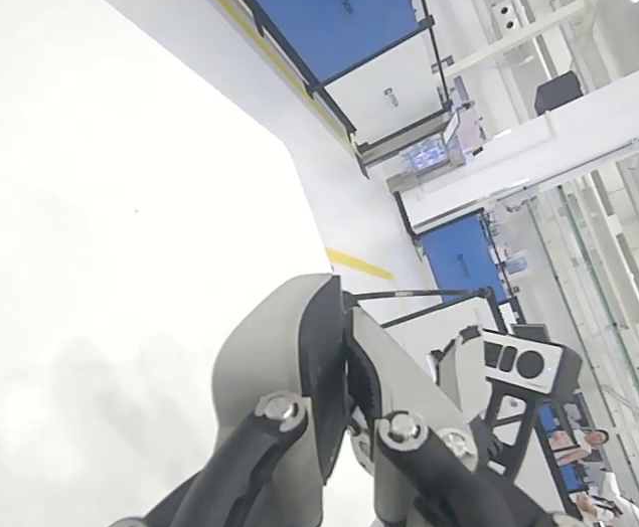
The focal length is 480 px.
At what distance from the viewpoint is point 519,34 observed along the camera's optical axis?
13.104 feet

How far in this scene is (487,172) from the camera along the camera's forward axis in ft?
10.278

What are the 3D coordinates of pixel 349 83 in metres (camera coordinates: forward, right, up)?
(3.269, 0.206, 1.207)

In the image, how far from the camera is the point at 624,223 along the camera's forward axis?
4.312 metres

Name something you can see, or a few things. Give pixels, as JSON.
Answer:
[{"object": "tie", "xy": [421, 295]}]

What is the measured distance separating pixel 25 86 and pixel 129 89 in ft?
0.382

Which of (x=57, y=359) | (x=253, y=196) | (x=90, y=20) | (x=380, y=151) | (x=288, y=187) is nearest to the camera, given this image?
(x=57, y=359)

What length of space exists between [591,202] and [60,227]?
4.961 metres

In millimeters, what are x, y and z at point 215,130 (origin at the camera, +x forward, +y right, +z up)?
(564, -121, 154)

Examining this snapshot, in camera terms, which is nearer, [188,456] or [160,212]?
[188,456]

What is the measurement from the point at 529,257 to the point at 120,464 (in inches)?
190.99

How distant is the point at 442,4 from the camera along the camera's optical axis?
4136 mm

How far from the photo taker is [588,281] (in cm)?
451.4

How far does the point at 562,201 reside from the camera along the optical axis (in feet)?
14.659

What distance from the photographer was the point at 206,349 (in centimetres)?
40.2

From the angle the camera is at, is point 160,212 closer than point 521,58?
Yes

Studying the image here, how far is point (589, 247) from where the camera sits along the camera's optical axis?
446.8cm

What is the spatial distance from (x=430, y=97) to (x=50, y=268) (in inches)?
143.38
